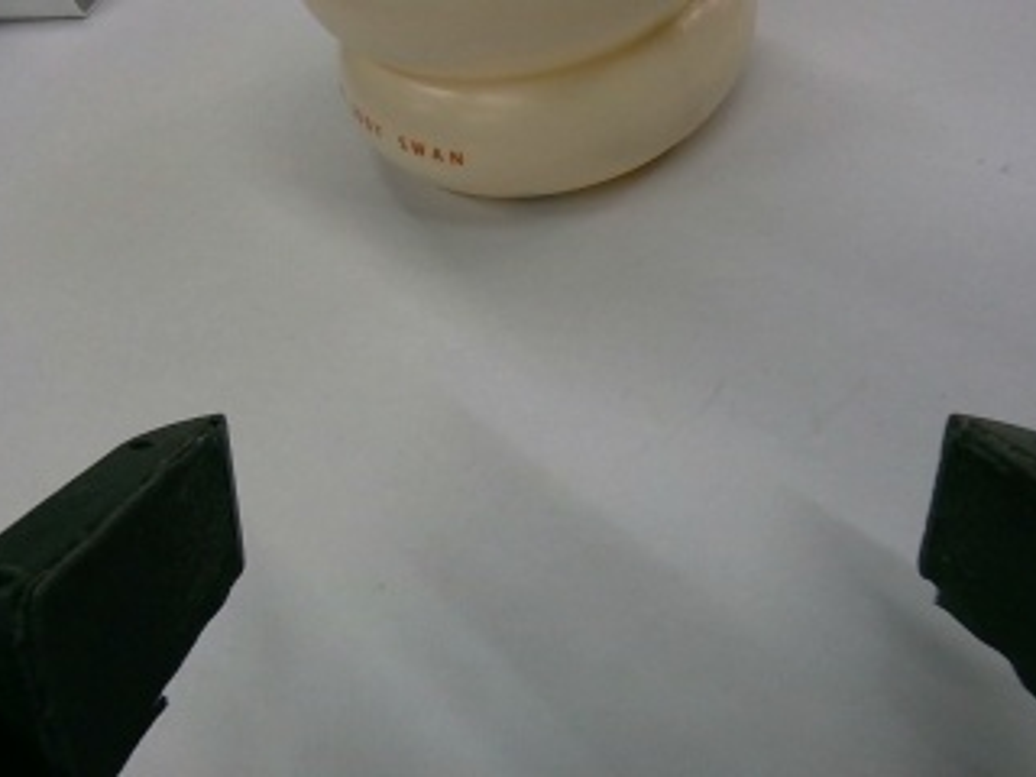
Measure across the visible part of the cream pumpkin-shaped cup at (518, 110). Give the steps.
Physical span ≈ 8.5 cm
Opposite edges: (363, 131), (732, 83)
Span in pixels = √((732 − 363)² + (131 − 83)²) = 372 px
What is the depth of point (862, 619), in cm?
10.8
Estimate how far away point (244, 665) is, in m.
0.12
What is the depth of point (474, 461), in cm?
13.6
